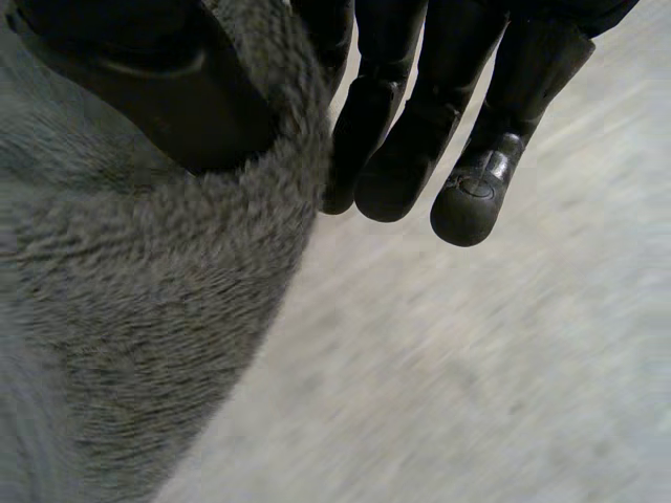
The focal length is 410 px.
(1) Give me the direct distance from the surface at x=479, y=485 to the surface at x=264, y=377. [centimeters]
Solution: Around 28.6 cm.
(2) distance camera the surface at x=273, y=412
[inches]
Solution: That's 19.9 in.
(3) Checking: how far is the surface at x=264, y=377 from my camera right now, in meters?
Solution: Close to 0.521 m.
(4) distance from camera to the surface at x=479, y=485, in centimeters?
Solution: Depth: 48.1 cm.
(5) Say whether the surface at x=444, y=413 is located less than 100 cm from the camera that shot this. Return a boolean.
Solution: True
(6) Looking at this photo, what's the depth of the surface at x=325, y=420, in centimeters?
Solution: Estimated at 50.4 cm.
